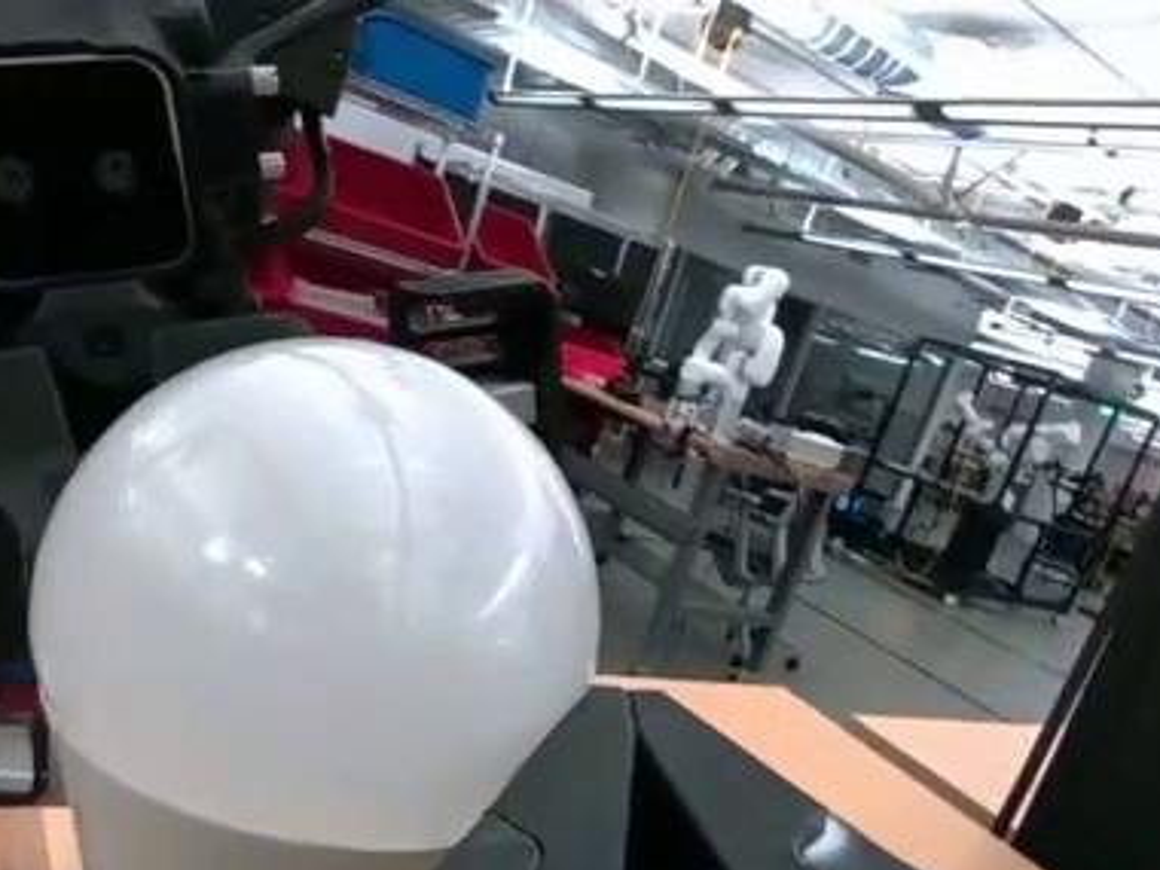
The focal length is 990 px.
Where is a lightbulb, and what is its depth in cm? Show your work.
Pixel: (315, 596)
Opposite edges: (32, 634), (599, 634)
Size in the image = 599 - 32 = 567 px
Actual size ~ 5.8 cm
Depth = focal length * actual size / size in the image = 990 * 5.8 / 567 = 10.1 cm
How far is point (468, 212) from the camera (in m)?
3.49
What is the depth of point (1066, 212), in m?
5.26
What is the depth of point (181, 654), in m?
0.09
